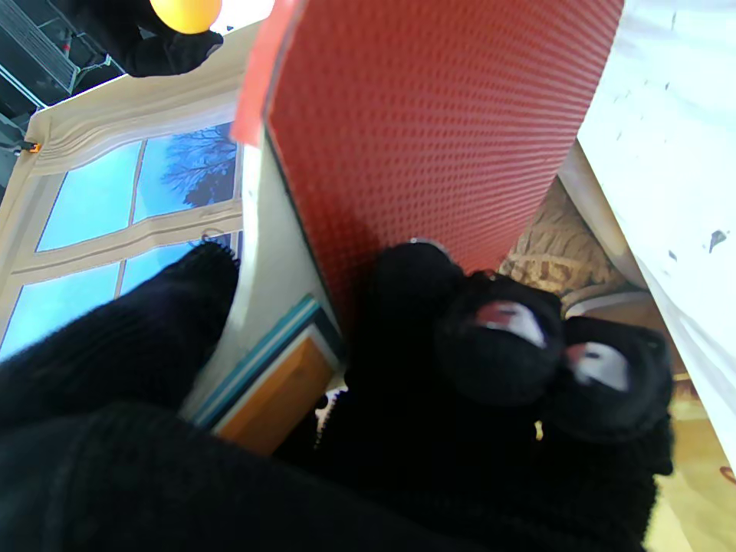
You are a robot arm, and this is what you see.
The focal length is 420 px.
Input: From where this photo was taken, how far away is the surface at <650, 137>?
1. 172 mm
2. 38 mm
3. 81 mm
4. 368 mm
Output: 4
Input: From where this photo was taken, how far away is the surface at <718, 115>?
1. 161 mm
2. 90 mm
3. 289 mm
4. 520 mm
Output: 3
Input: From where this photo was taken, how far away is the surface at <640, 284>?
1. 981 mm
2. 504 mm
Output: 2
